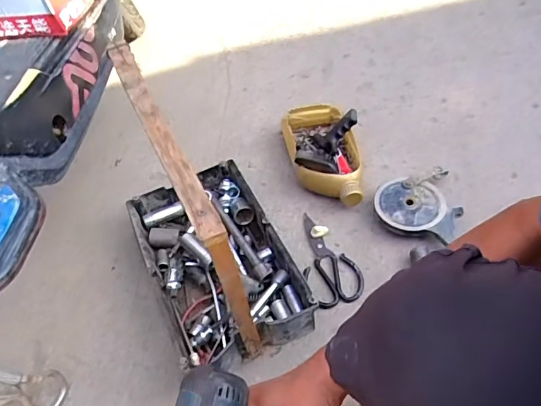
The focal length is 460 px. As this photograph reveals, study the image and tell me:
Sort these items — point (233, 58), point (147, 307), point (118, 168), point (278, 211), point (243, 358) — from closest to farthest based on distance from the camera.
point (243, 358), point (147, 307), point (278, 211), point (118, 168), point (233, 58)

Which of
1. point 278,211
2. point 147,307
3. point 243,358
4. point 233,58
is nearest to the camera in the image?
point 243,358

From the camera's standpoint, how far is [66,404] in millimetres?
703

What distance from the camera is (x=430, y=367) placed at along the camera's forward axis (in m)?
0.224

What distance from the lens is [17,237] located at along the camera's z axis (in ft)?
1.701

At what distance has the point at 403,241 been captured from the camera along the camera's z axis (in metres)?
0.794

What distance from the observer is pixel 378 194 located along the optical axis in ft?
2.732

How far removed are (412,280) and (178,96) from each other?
35.21 inches

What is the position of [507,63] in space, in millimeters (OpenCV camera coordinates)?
(502, -295, 979)

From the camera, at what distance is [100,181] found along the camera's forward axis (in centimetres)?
95.0

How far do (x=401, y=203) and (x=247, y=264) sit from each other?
292mm

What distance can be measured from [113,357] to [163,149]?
414 millimetres

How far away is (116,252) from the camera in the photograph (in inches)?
34.56

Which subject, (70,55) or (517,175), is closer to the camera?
(70,55)

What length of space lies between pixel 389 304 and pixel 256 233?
1.969ft

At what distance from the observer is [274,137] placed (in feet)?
3.261

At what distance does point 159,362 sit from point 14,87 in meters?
0.456

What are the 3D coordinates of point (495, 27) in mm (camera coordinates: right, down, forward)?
(502, -391, 1028)

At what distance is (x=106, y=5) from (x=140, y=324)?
1.936 ft

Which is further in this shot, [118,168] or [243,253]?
[118,168]

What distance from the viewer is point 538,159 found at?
0.863 meters

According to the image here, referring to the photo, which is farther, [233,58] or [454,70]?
[233,58]

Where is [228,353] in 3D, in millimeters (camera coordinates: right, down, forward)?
(-60, 216, 664)
